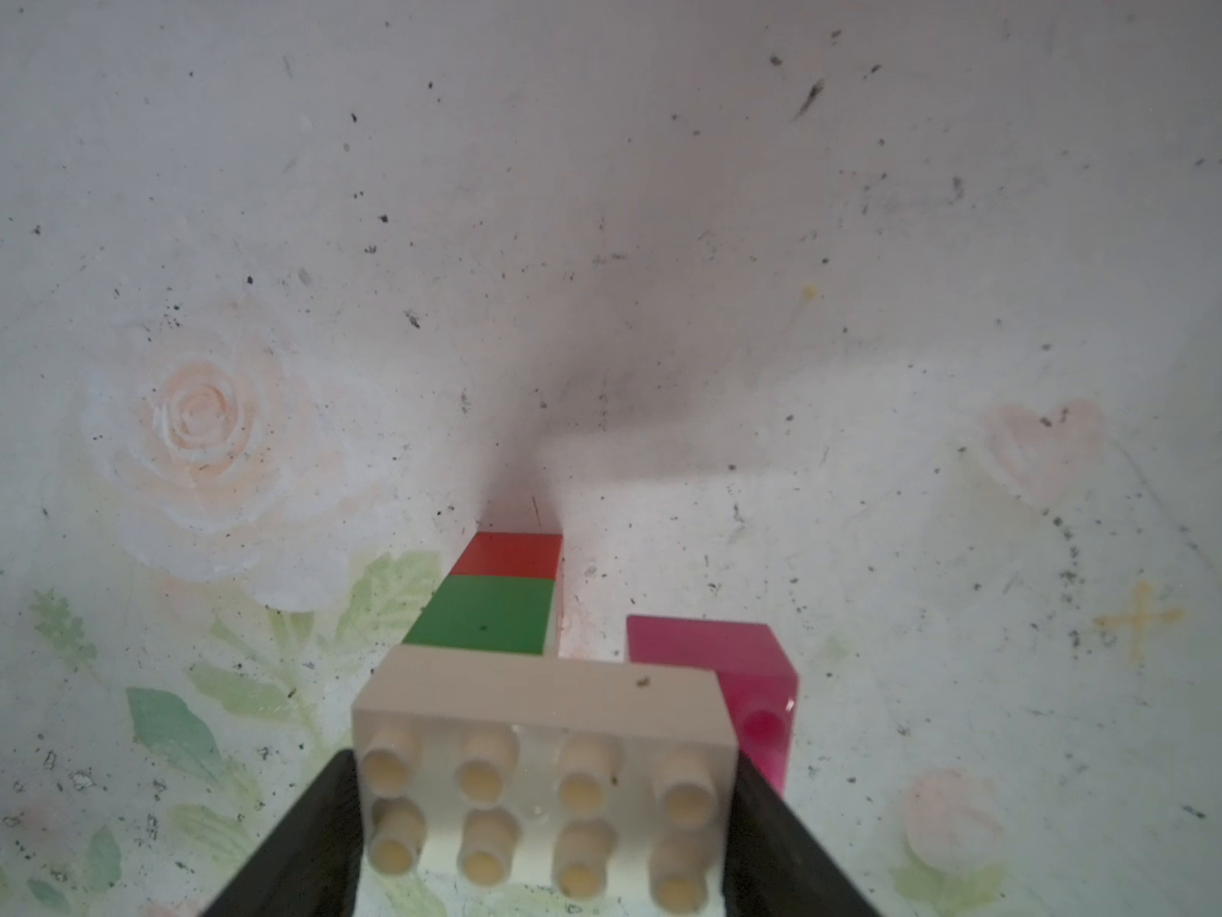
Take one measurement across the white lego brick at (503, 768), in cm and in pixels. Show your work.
Physical size: about 5.9 cm
Edges: (356, 750), (730, 797)
Apparent size = sqrt((730 - 356)^2 + (797 - 750)^2) = 377 px
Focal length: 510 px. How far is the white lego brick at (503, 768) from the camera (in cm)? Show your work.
Depth = focal length * physical size / apparent size = 510 * 5.9 / 377 = 8.0 cm
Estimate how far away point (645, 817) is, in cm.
8.1
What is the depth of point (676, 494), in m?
0.18
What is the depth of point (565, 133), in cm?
15.9
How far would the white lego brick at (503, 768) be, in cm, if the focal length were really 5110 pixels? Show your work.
Depth = focal length * physical size / apparent size = 5110 * 5.9 / 377 = 80.0 cm
